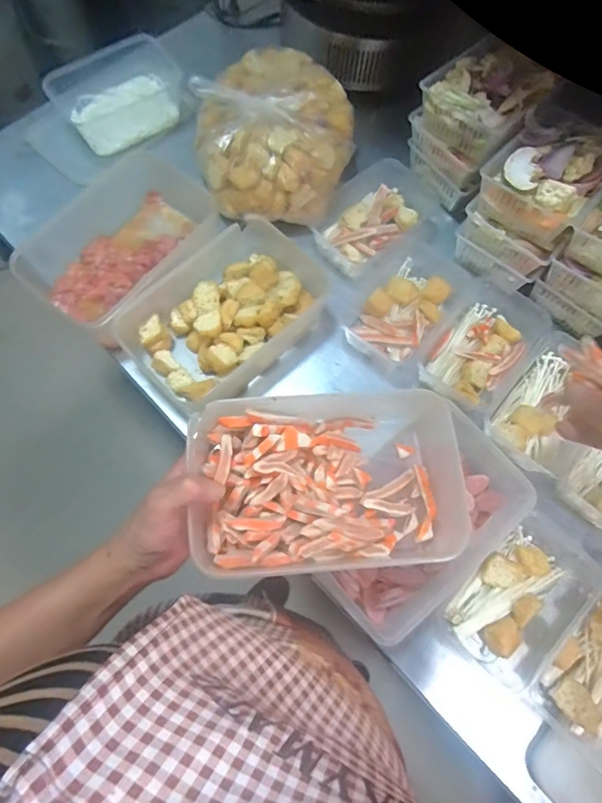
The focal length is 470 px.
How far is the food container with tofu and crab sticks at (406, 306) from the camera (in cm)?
61.5
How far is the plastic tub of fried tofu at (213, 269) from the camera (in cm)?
58.0
